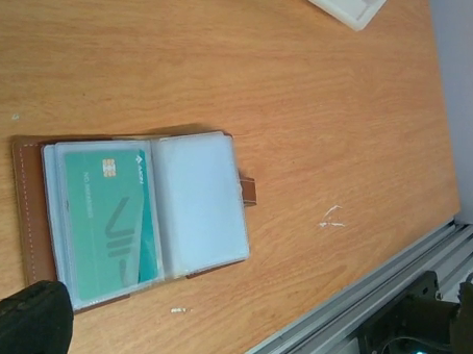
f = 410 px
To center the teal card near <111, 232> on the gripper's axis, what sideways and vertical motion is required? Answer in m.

0.092 m to the left and 0.075 m down

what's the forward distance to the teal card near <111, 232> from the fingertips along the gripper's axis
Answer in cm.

around 13.1 cm

